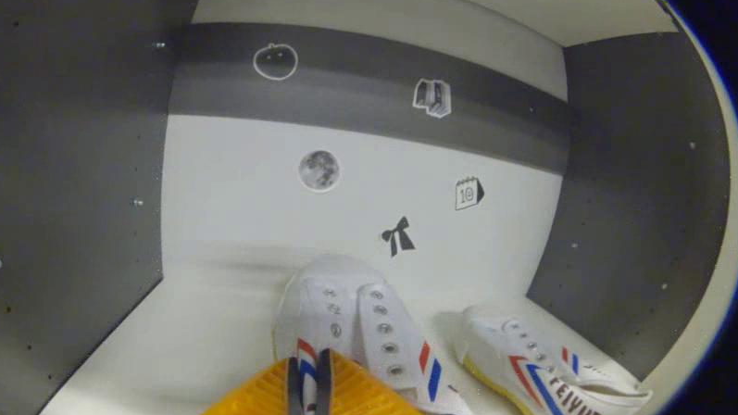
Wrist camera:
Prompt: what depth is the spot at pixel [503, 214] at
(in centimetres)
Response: 59.3 cm

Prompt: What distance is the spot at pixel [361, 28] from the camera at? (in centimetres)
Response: 42.2 cm

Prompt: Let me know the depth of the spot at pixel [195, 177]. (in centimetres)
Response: 40.4 cm

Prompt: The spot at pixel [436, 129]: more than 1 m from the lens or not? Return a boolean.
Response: false

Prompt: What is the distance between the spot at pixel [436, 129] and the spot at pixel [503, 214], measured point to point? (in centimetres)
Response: 25.1 cm

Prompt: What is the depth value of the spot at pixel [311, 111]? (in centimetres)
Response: 43.9 cm

